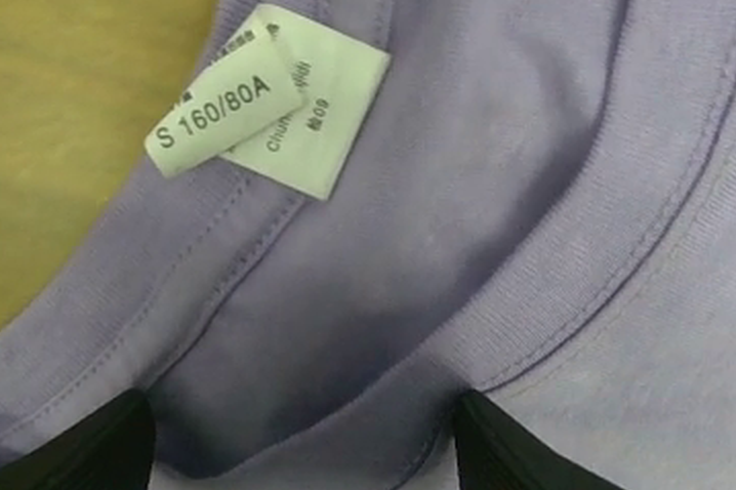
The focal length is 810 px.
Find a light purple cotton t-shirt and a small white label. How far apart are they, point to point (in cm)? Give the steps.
Light purple cotton t-shirt: at (657, 201), depth ≈ 13.4 cm
Small white label: at (247, 89), depth ≈ 12.2 cm
Gap across the image ≈ 6.9 cm
Depth gap = 13.4 - 12.2 = 1.2 cm
Total distance = sqrt(gap across the image^2 + depth gap^2) = sqrt(6.9^2 + 1.2^2) = 7.0 cm
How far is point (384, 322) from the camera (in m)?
0.14
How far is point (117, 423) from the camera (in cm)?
12.8
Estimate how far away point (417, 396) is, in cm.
14.8
